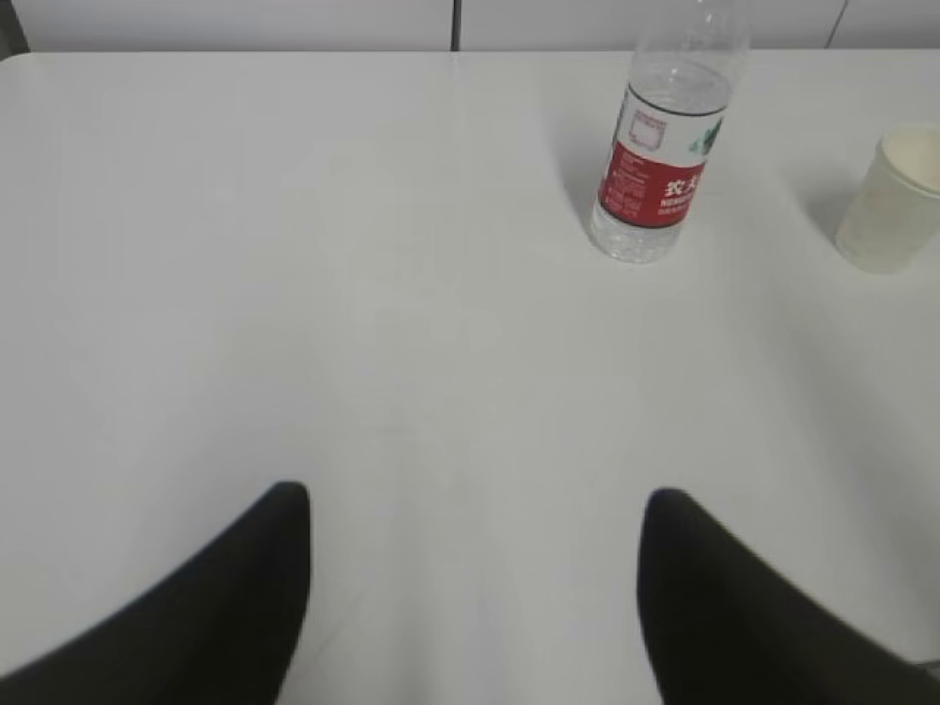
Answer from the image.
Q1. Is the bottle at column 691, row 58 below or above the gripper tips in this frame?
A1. In the frame, the bottle at column 691, row 58 is above the gripper tips.

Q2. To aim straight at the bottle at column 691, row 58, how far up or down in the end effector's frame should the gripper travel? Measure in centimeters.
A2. The up/down offset of the bottle from the tool axis, in the end effector's frame, is 6.8 cm up.

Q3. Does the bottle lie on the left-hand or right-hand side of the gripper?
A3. For alignment with the bottle, the direction of travel is right.

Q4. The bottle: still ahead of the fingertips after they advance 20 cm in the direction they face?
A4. yes

